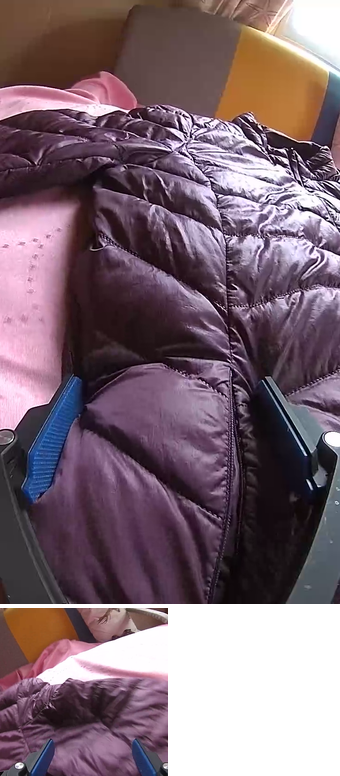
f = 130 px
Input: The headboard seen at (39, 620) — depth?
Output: 31.3 inches.
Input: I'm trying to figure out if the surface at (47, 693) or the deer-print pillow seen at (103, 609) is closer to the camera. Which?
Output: The surface at (47, 693).
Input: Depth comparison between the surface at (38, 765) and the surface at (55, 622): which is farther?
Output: The surface at (55, 622).
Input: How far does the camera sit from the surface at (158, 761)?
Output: 2.6 inches.
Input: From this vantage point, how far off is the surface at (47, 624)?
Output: 32.5 inches.
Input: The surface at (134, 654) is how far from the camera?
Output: 10.0 inches.
